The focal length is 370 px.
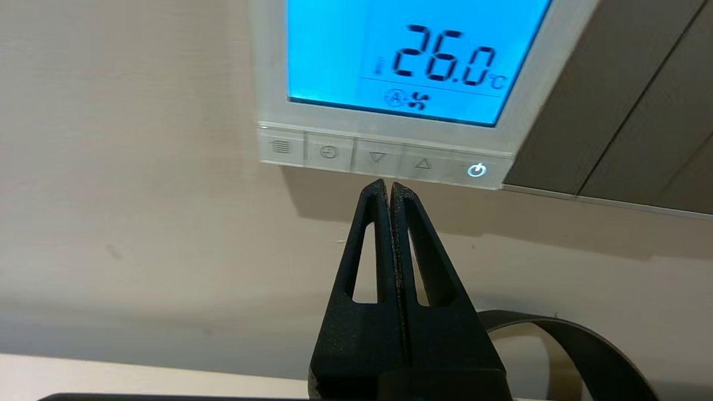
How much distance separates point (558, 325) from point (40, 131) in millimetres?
262

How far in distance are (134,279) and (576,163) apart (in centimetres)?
23.1

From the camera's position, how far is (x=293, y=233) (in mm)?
178

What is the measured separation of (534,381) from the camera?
0.949ft

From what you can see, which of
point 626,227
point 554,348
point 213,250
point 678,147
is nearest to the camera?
point 678,147

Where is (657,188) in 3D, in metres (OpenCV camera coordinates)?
(0.106, -0.004, 0.128)

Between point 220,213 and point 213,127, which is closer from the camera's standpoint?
point 213,127

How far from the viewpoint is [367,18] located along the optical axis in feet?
0.306

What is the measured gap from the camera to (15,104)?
135mm

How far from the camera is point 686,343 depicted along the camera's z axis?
0.237 m

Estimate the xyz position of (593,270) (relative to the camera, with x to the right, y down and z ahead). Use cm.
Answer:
(12.3, 3.6, 18.8)

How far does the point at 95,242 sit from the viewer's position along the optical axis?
19.0cm

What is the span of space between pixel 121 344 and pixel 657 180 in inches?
13.45

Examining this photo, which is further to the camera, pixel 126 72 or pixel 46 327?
pixel 46 327

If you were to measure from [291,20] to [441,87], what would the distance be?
0.147 ft

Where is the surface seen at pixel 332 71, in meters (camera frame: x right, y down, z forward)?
(-0.007, -0.036, 0.103)

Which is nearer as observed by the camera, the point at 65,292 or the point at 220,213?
the point at 220,213

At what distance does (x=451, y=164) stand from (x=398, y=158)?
0.059 feet

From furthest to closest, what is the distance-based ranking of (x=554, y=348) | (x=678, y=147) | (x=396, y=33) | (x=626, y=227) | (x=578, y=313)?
1. (x=554, y=348)
2. (x=578, y=313)
3. (x=626, y=227)
4. (x=678, y=147)
5. (x=396, y=33)

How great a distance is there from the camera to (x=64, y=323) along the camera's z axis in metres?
0.255

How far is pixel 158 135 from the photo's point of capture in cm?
14.1

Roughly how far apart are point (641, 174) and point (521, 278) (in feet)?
0.288

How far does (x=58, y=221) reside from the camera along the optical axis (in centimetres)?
18.0
